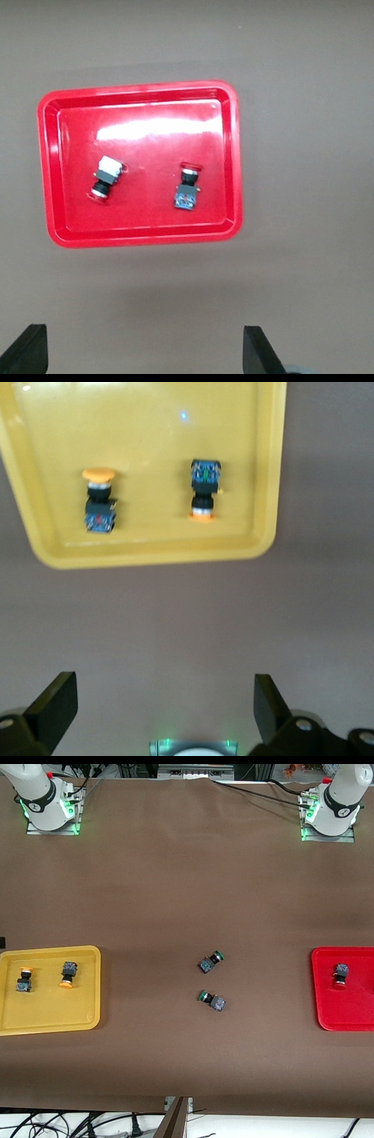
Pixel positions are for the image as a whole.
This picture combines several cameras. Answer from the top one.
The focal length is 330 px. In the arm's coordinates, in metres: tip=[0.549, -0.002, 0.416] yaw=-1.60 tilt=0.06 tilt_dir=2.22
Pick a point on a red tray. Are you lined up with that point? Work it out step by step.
Red tray: pixel (147, 211)
Going straight down, the gripper lands at: (172, 212)
Gap right in the image ≈ -0.042 m
Gap up in the image ≈ 0.003 m
Image right, in the arm's axes = (cos(yaw), sin(yaw)) = (cos(-1.60), sin(-1.60)) = (-0.029, -1.000)
Image up, in the arm's axes = (-sin(yaw), cos(yaw)) = (1.000, -0.029)
Move = gap right * image right + gap up * image up = -0.042 * (-0.029, -1.000) + 0.003 * (1.000, -0.029) = (0.004, 0.042) m
New position = tip + move = (0.549, -0.002) + (0.004, 0.042) = (0.553, 0.040) m
Length of the move = sqrt(0.004^2 + 0.042^2) = 0.042 m
Lined up (within 0.02 m)? 0.042 >= 0.02, so no
